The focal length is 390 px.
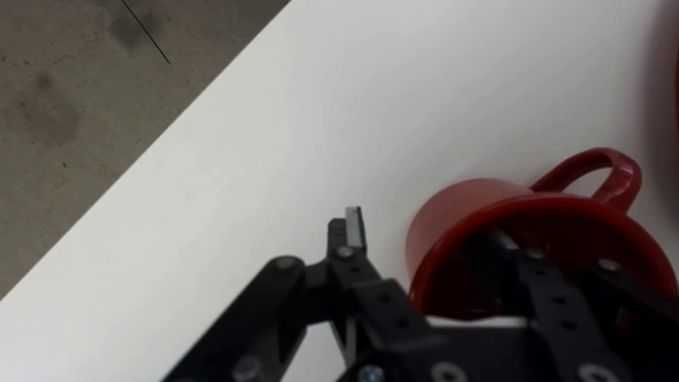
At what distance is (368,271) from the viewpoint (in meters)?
0.12

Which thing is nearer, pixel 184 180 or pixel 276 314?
pixel 276 314

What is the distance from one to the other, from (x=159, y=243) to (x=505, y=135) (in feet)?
0.68

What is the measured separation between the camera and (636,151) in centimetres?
20.0

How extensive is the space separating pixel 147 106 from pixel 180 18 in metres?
0.26

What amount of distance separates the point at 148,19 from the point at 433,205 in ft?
3.78

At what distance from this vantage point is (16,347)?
25.6 cm

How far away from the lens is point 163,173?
0.740 ft

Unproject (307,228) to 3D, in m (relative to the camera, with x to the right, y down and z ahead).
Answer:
(-0.018, 0.022, 0.224)

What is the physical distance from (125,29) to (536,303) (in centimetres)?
127.2

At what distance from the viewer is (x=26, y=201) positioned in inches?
47.58

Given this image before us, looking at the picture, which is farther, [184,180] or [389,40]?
[184,180]

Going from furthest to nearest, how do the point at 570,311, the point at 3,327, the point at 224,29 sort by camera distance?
the point at 224,29 > the point at 3,327 > the point at 570,311

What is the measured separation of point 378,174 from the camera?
21.5 cm

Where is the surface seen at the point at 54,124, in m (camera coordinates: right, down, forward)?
(-0.840, -0.195, 1.158)

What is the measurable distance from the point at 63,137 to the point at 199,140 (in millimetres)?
1206

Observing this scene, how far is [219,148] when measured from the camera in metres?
0.22

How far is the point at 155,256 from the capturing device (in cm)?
23.5

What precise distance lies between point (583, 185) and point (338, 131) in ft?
0.44

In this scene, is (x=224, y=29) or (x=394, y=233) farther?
(x=224, y=29)

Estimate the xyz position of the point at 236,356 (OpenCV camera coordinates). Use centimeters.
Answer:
(-2.2, 3.6, 8.4)

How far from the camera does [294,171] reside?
219 millimetres

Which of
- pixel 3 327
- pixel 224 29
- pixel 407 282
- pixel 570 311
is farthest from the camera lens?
pixel 224 29
